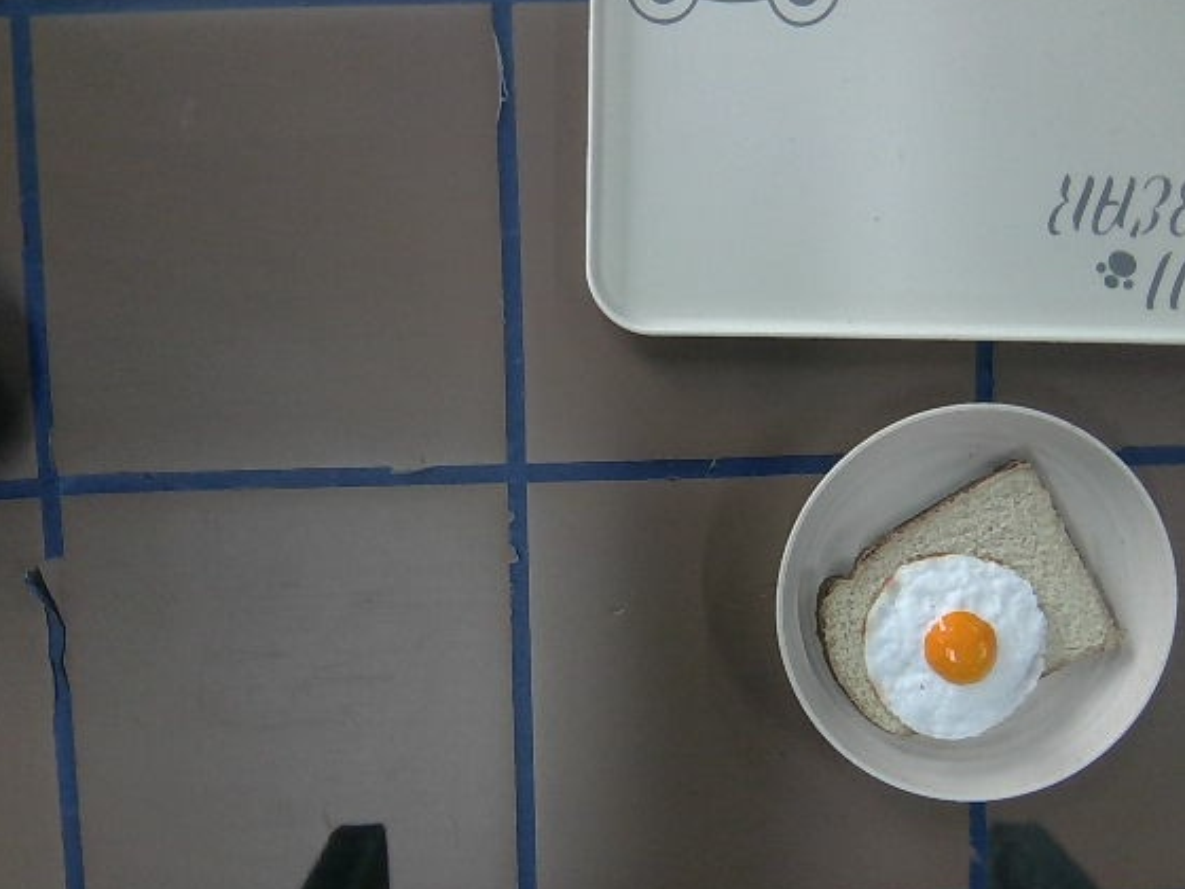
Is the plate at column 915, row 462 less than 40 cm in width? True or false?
true
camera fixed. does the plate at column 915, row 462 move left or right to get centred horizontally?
left
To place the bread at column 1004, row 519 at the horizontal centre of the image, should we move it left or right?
left
